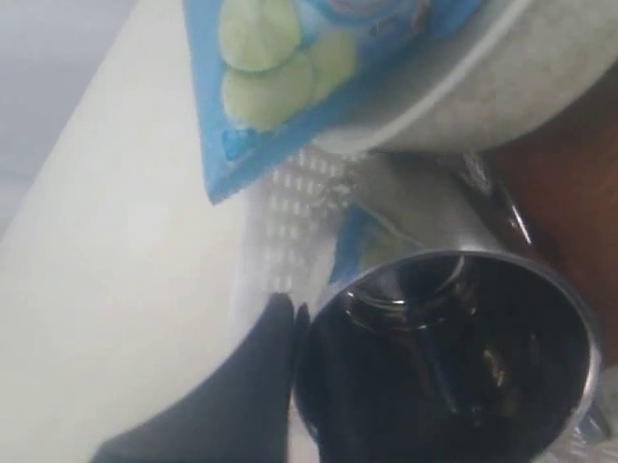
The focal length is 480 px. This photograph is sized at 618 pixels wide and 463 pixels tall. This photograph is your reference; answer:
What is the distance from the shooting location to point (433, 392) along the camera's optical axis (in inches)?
5.87

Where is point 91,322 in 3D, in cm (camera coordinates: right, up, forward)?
(-16.4, -6.8, 36.8)

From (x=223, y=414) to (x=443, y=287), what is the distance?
0.377 feet

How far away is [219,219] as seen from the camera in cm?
30.7

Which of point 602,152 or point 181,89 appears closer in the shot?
point 602,152

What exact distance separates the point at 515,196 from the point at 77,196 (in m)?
0.350

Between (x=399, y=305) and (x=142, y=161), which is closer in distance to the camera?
(x=399, y=305)

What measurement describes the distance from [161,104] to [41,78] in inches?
6.05

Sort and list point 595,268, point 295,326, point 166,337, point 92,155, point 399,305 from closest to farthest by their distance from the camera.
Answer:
point 295,326 < point 595,268 < point 399,305 < point 166,337 < point 92,155

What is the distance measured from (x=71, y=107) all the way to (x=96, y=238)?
12.5cm

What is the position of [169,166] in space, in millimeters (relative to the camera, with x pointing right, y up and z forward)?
(-99, 46, 339)

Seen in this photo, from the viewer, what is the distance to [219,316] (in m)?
0.298

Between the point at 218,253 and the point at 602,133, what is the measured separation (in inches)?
8.65

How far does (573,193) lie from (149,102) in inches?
11.89

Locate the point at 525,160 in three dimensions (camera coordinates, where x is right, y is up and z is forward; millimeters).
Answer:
(72, 24, 161)

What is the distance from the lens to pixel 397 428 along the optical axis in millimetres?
62

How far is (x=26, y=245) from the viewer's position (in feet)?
1.414

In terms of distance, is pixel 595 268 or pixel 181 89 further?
pixel 181 89

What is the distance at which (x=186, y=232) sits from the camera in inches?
12.68

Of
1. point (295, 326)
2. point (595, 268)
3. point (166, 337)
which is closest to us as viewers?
point (295, 326)

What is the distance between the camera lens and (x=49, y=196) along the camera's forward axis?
1.378 feet

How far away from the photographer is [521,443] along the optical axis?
5.14 inches

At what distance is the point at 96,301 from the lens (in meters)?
0.367
